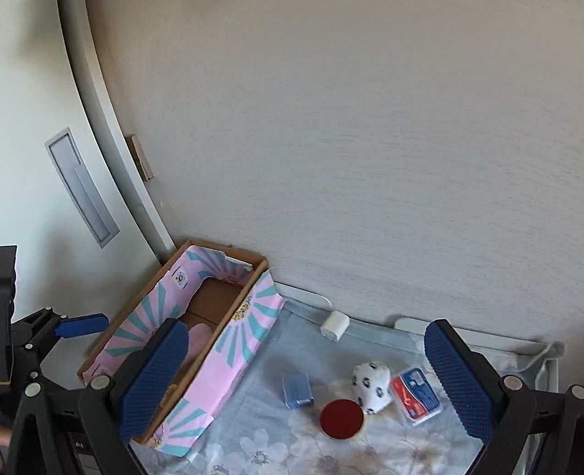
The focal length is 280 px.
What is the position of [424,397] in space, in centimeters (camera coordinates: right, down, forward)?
(16.2, 19.9, 27.8)

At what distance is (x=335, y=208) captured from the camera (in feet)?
1.001

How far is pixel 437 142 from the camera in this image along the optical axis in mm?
200

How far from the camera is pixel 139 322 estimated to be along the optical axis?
38.3 centimetres

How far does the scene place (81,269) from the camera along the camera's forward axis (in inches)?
14.53

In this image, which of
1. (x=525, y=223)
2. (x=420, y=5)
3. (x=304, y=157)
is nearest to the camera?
(x=420, y=5)

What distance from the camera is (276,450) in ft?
0.880

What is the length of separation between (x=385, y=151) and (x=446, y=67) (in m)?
0.094

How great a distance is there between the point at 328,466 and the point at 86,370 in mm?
356

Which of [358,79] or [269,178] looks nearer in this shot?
[358,79]

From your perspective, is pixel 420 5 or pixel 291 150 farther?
pixel 291 150

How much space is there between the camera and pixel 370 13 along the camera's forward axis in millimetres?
156

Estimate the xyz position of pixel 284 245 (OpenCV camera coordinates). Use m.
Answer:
(-0.010, 0.011, 0.383)

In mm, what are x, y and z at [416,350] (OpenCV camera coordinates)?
(168, 156, 336)

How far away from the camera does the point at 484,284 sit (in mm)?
265

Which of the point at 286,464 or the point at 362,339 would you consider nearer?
the point at 286,464

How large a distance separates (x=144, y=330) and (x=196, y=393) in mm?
166

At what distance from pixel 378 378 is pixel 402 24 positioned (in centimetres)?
36.6

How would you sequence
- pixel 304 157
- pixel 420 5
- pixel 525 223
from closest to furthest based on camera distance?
pixel 420 5 < pixel 525 223 < pixel 304 157

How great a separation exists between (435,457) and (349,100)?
403 mm

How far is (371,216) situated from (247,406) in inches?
11.01

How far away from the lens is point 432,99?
0.590ft

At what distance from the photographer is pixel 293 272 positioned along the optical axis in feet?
1.349
